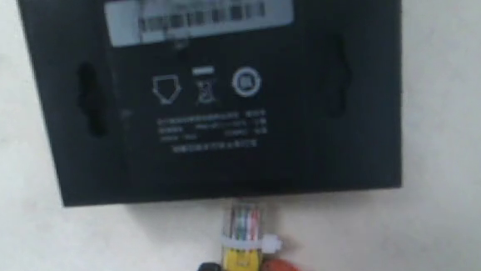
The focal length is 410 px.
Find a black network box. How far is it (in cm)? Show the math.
Pixel: (214, 92)
Edge pixels: (40, 103), (400, 101)
Apparent size = √((400 - 40)² + (103 - 101)²) = 360 px
Real size ≈ 7.9 cm
Distance from the camera = focal length × real size / apparent size = 410 × 7.9 / 360 = 9.0 cm
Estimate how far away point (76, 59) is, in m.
0.091
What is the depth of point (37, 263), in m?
0.136
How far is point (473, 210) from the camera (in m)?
0.112
